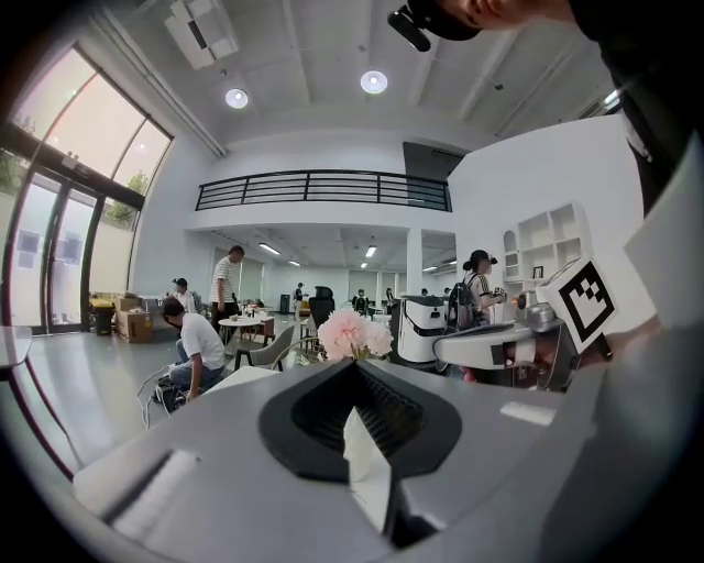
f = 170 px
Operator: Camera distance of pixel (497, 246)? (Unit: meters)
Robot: It's 1.87 metres away.
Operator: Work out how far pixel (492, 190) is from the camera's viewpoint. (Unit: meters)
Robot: Somewhere near 1.91 metres.
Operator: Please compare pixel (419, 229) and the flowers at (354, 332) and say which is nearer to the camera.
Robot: Pretty sure it's the flowers at (354, 332).
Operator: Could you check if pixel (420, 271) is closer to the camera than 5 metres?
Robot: yes
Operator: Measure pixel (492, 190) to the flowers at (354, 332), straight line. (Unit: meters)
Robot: About 3.09 metres.
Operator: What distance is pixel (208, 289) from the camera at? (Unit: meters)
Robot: Estimated at 4.07 metres.
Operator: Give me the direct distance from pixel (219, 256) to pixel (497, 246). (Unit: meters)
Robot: roughly 6.71 metres
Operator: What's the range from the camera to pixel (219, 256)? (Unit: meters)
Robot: About 4.43 metres.
